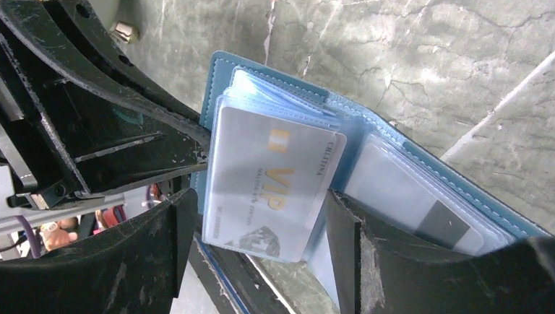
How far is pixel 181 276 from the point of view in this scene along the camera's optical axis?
0.12m

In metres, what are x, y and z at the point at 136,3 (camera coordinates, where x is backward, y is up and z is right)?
(-0.378, 0.188, -0.173)

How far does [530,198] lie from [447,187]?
2.2cm

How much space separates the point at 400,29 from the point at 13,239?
38.90 inches

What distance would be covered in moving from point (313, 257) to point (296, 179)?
61 millimetres

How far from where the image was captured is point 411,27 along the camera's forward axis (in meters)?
0.11

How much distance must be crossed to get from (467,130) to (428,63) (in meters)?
0.03

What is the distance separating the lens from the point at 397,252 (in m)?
0.07

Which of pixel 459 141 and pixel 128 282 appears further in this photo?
pixel 459 141

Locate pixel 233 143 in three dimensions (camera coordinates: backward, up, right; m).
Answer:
(-0.127, 0.006, -0.018)

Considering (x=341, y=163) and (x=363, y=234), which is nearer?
(x=363, y=234)

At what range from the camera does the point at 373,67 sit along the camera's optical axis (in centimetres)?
13.0

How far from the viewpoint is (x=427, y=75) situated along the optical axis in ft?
0.37

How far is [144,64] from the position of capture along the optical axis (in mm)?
400

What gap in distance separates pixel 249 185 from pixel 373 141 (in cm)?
5.5

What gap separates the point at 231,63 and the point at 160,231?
0.275 feet

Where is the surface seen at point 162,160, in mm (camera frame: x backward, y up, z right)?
(-169, -2, -63)

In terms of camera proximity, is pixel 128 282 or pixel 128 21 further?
pixel 128 21

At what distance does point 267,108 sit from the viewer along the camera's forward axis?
12.2 centimetres

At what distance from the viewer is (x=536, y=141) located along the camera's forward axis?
0.299 feet

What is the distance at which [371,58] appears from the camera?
0.13 metres

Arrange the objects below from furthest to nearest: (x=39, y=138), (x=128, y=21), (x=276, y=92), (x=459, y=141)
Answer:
(x=128, y=21) → (x=39, y=138) → (x=276, y=92) → (x=459, y=141)

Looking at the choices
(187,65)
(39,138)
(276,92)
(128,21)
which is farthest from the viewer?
(128,21)
